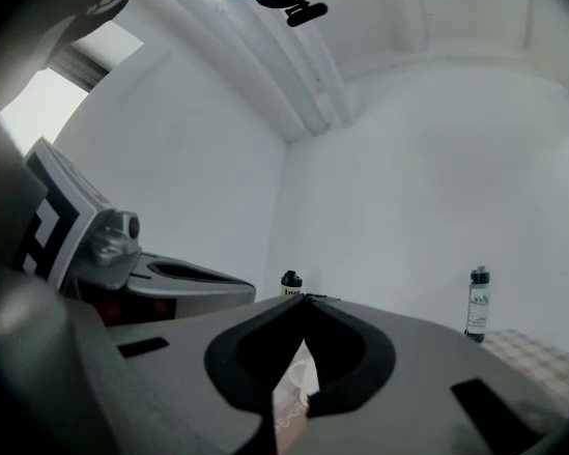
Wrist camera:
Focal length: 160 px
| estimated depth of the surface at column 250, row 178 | 88.3 centimeters |
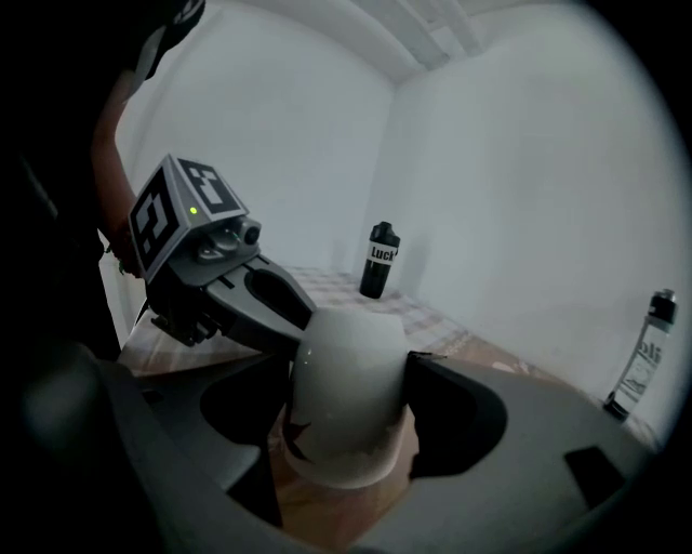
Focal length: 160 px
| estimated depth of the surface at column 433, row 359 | 6.7 centimeters |
